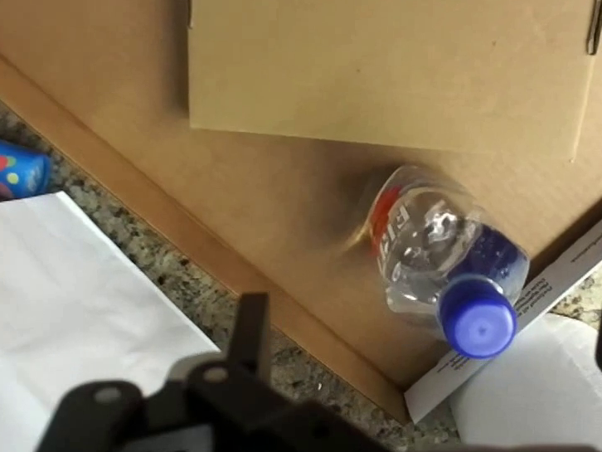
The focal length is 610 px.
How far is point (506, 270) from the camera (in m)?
0.28
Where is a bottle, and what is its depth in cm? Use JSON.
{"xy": [452, 264], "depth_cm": 28.3}
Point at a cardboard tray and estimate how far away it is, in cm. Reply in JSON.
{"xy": [73, 43], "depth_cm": 38.4}
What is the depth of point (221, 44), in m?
0.36
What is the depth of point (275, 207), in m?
0.42
